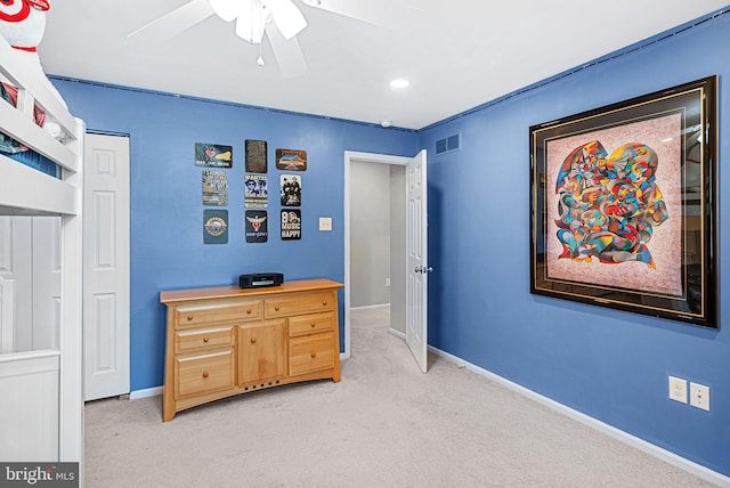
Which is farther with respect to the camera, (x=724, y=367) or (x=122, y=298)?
(x=122, y=298)

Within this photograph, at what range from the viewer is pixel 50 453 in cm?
152

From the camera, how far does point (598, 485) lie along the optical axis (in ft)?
6.26

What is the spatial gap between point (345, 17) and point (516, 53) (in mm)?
1085

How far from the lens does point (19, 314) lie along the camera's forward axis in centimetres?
250

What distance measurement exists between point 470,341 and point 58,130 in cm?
322

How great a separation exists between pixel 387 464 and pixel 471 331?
5.53ft

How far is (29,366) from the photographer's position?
1.51m

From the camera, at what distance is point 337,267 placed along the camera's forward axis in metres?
3.72

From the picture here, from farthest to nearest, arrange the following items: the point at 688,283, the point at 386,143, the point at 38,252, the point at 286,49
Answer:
the point at 386,143 > the point at 38,252 > the point at 688,283 > the point at 286,49

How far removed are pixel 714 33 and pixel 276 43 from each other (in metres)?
2.15

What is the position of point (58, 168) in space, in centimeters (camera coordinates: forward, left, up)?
(144, 114, 28)

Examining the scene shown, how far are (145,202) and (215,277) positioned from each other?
30.5 inches

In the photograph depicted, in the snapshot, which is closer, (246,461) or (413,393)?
(246,461)

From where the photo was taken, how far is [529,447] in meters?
2.24

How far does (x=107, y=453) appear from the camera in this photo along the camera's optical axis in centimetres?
219

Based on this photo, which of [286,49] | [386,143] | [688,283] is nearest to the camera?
[286,49]

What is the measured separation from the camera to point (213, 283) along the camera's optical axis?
3.17 m

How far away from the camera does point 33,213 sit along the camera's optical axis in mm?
1347

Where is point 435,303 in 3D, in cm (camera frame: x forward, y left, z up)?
(398, -72, -62)

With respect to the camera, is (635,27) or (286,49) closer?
(286,49)

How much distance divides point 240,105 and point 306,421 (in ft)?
8.31

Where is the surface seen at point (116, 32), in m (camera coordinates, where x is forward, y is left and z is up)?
(2.09, 1.34, 1.14)
